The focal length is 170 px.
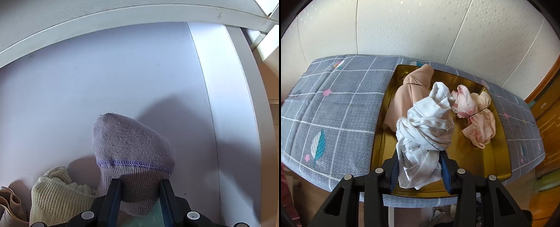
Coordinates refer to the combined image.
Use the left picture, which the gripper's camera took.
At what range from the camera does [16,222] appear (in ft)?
0.43

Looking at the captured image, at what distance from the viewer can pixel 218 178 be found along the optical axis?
6.55 inches

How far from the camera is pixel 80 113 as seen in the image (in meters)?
0.19

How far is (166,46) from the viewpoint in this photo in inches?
8.34

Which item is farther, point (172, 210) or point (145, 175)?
point (145, 175)

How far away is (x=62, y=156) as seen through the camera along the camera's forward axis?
182mm

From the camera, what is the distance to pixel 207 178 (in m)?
0.17

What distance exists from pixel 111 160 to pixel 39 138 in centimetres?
13.4

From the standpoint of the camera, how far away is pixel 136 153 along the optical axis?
0.12m

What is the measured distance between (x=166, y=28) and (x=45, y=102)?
0.20 metres

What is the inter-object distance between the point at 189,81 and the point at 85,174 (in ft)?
0.55

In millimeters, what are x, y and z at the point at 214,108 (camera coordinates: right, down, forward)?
(87, -8, 178)

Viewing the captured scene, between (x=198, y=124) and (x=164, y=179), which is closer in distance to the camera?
(x=164, y=179)

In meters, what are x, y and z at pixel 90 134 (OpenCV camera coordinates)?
(-0.058, 0.024, 0.187)

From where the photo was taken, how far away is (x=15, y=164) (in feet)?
0.60

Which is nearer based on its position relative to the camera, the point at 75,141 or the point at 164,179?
the point at 164,179

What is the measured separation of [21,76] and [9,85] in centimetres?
2.8
